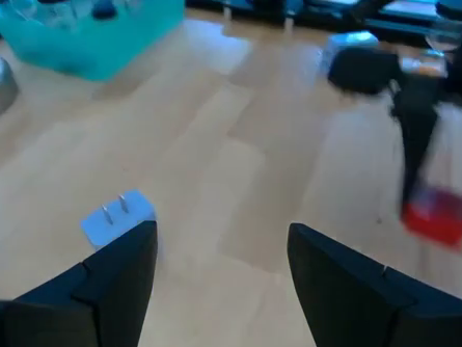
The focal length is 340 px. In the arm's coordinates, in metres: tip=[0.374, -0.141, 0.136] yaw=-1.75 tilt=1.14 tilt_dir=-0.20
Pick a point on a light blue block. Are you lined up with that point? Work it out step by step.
Light blue block: pixel (102, 227)
Spot straight below the gripper: below the picture
Offset right in the picture ~ -0.065 m
Offset up in the picture ~ 0.069 m
Picture right, in the arm's axes = (cos(yaw), sin(yaw)) = (cos(-1.75), sin(-1.75)) = (-0.178, -0.984)
Picture up, in the arm's axes = (-sin(yaw), cos(yaw)) = (0.984, -0.178)
Move = offset right * picture right + offset up * picture up = -0.065 * (-0.178, -0.984) + 0.069 * (0.984, -0.178) = (0.079, 0.052) m
Goal = tip + move = (0.374, -0.141) + (0.079, 0.052) = (0.453, -0.089) m
Distance to move = sqrt(0.079**2 + 0.052**2) = 0.095 m
Lined up (within 0.02 m)? 0.095 >= 0.02, so no
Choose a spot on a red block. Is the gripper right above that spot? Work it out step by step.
Red block: pixel (437, 215)
Spot straight below the gripper: below the picture
Offset right in the picture ~ 0.146 m
Offset up in the picture ~ 0.067 m
Picture right, in the arm's axes = (cos(yaw), sin(yaw)) = (cos(-1.75), sin(-1.75)) = (-0.178, -0.984)
Picture up, in the arm's axes = (-sin(yaw), cos(yaw)) = (0.984, -0.178)
Move = offset right * picture right + offset up * picture up = 0.146 * (-0.178, -0.984) + 0.067 * (0.984, -0.178) = (0.040, -0.156) m
Goal = tip + move = (0.374, -0.141) + (0.040, -0.156) = (0.414, -0.297) m
Distance to move = sqrt(0.040**2 + (-0.156)**2) = 0.161 m
Lined up (within 0.02 m)? 0.161 >= 0.02, so no
